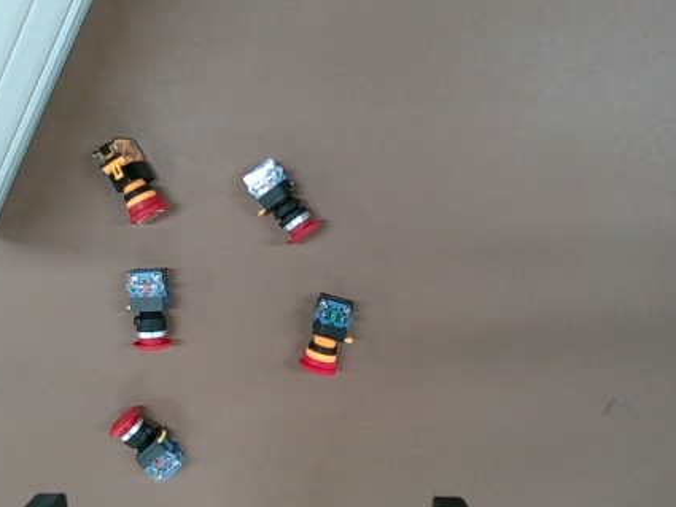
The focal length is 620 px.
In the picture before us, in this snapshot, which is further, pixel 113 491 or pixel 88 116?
pixel 113 491

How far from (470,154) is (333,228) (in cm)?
14.6

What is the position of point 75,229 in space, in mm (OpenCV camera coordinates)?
(-258, -24, 589)

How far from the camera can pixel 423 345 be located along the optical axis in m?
0.625

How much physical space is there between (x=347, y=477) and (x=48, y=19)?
522mm

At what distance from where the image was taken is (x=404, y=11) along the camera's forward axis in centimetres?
58.0

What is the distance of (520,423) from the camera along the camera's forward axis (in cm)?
64.3

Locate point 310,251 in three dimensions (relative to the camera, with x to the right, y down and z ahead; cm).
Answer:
(-2.7, -0.1, 60.5)

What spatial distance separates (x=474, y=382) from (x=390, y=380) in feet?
0.282

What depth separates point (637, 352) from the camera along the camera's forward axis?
639mm

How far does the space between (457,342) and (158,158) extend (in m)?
0.345

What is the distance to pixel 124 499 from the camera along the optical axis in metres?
0.632

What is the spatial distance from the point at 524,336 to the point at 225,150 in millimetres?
347

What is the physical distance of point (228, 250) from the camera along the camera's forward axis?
600 millimetres

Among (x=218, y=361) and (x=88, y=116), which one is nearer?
(x=88, y=116)

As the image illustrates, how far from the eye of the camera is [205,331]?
2.004ft

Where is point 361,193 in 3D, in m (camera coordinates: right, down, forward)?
(0.022, -0.057, 0.600)

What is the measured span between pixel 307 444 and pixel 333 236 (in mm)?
220

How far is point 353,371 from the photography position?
2.050ft

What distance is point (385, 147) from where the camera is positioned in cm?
59.6
